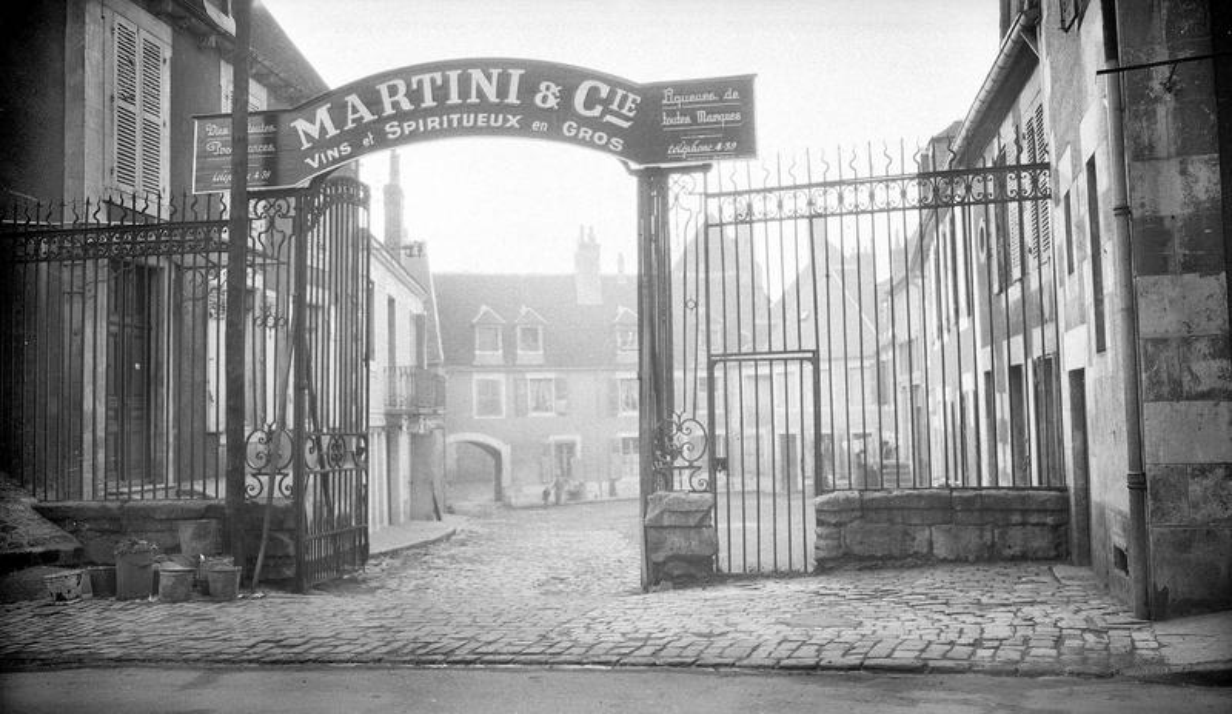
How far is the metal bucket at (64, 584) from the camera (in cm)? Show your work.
Edges: (44, 585), (83, 585)
Actual size ≈ 35.1 cm
Apparent size = 83 - 44 = 39 px
Focal length ≈ 1020 px
Distance = focal length × actual size / apparent size = 1020 × 35.1 / 39 = 918.0 cm
